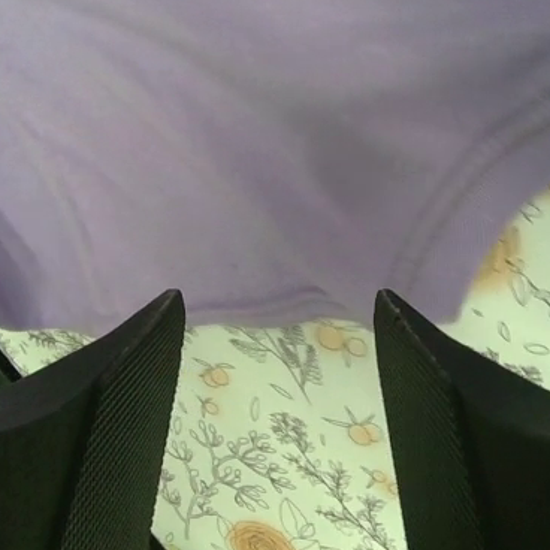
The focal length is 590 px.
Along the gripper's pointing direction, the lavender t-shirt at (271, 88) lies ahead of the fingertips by 82 mm.
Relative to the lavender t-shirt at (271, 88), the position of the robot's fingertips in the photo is lower.
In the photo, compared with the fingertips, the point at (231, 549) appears lower.
